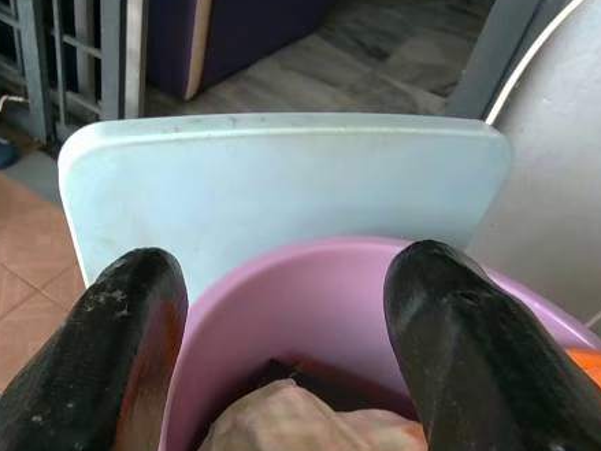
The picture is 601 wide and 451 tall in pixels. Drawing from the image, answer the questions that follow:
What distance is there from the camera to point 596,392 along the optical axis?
0.066m

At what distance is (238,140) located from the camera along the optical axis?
0.392 m

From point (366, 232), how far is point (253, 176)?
4.70 inches

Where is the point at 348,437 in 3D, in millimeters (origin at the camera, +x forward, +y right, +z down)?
(374, 32, 143)

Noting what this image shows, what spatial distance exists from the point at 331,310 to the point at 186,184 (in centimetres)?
14.6

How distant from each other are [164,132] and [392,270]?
0.972ft

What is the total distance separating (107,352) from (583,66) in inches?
33.03

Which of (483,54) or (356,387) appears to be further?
(483,54)

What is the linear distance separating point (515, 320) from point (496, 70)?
0.762 meters

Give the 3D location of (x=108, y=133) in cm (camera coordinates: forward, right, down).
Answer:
(36.2, -12.7, -6.1)

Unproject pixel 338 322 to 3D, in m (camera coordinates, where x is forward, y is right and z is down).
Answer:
(0.439, 0.029, 0.076)

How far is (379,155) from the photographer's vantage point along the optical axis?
443 mm

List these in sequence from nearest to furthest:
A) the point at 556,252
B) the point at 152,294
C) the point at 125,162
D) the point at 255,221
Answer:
1. the point at 152,294
2. the point at 125,162
3. the point at 255,221
4. the point at 556,252

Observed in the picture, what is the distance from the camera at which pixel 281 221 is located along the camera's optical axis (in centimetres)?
43.9

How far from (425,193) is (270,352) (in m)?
0.186

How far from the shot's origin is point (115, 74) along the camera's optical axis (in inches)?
42.84

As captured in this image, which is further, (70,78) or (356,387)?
(70,78)

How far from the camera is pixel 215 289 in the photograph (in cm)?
34.1

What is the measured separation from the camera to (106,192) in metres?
0.370

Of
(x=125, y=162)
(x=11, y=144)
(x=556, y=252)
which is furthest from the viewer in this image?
(x=11, y=144)

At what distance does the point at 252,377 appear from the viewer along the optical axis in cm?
41.7

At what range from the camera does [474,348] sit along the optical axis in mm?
71

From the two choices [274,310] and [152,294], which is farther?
[274,310]
